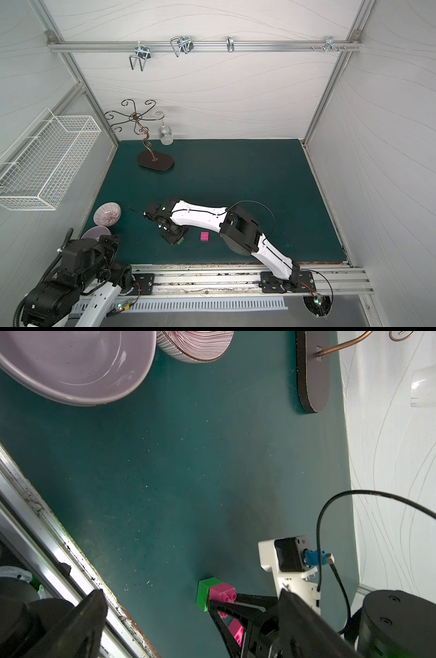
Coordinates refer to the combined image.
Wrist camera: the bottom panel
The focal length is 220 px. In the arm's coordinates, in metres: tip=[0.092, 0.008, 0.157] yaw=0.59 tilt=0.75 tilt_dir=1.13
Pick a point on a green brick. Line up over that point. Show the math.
Green brick: at (206, 593)
Spot straight below the gripper: (96, 521)
Offset right in the image ≈ 0.131 m
Offset up in the image ≈ -0.114 m
Image right, in the arm's axes = (cos(yaw), sin(yaw)) = (cos(0.59), sin(0.59)) = (0.831, 0.556)
Image up, in the arm's axes = (-sin(yaw), cos(yaw)) = (-0.556, 0.831)
Move = offset right * image right + offset up * image up = 0.131 * (0.831, 0.556) + (-0.114) * (-0.556, 0.831) = (0.172, -0.022) m
Target = tip + move = (0.092, 0.008) + (0.172, -0.022) = (0.264, -0.014) m
Distance to move = sqrt(0.172^2 + (-0.022)^2) = 0.173 m
Lined up before the move (within 0.02 m)? 0.173 >= 0.02, so no
